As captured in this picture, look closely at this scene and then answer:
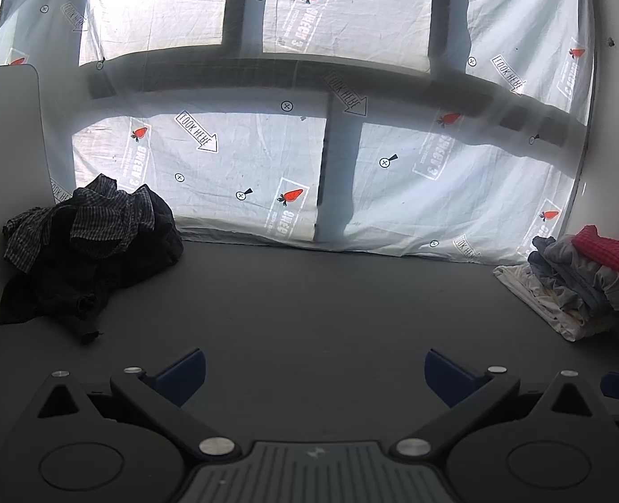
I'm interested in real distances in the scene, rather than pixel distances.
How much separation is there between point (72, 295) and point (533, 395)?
72.4 cm

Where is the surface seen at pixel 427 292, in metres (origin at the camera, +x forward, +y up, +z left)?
(0.778, -0.098, -0.288)

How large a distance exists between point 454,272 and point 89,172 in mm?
1109

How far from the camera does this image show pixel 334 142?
829 millimetres

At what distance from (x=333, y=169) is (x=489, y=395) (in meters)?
0.825

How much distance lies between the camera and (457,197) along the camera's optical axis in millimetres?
894

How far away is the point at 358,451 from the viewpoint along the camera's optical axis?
0.186ft

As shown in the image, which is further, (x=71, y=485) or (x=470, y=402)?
(x=470, y=402)

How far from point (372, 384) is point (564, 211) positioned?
3.010 feet

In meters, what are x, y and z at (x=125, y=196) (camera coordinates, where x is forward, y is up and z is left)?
(0.741, 0.144, 0.460)

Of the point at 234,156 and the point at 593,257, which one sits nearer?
the point at 593,257

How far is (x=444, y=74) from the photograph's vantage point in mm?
739

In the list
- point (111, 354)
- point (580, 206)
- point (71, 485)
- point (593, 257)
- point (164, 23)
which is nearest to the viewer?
point (71, 485)

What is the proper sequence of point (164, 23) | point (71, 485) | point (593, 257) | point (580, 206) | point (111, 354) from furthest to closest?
1. point (580, 206)
2. point (164, 23)
3. point (593, 257)
4. point (111, 354)
5. point (71, 485)

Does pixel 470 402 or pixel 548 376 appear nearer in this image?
pixel 470 402

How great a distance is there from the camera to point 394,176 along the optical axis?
2.844 ft

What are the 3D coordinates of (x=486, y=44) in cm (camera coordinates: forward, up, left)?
(69.4, 57.8, -47.9)

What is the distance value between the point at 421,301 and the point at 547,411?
2.324 ft

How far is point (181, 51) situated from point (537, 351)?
1.114 meters

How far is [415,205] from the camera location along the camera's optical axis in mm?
905

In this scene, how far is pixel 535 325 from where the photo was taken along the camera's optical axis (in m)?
0.670

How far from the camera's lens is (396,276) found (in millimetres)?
842

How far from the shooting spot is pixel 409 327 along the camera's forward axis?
642mm
